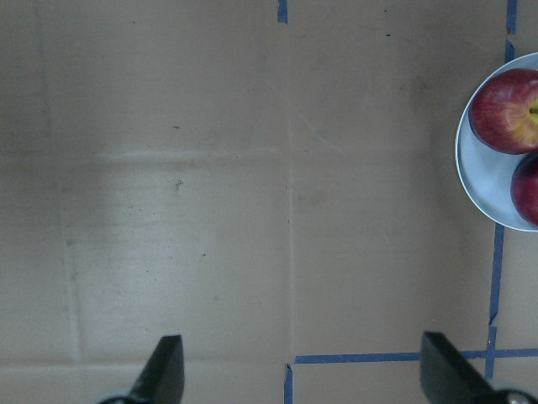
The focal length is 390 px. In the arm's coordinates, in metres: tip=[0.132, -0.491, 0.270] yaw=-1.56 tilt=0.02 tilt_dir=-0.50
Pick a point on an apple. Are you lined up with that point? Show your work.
Apple: at (503, 109)
Going straight down, the gripper lands at: (281, 235)
Offset right in the image ≈ 0.196 m
Offset up in the image ≈ 0.120 m
Image right, in the arm's axes = (cos(yaw), sin(yaw)) = (cos(-1.56), sin(-1.56)) = (0.011, -1.000)
Image up, in the arm's axes = (-sin(yaw), cos(yaw)) = (1.000, 0.011)
Move = offset right × image right + offset up × image up = 0.196 × (0.011, -1.000) + 0.120 × (1.000, 0.011) = (0.122, -0.195) m
Target = tip + move = (0.132, -0.491) + (0.122, -0.195) = (0.254, -0.686) m
Distance to move = √(0.122² + (-0.195)²) = 0.230 m
Lined up (within 0.02 m)? 0.230 ≥ 0.02, so no
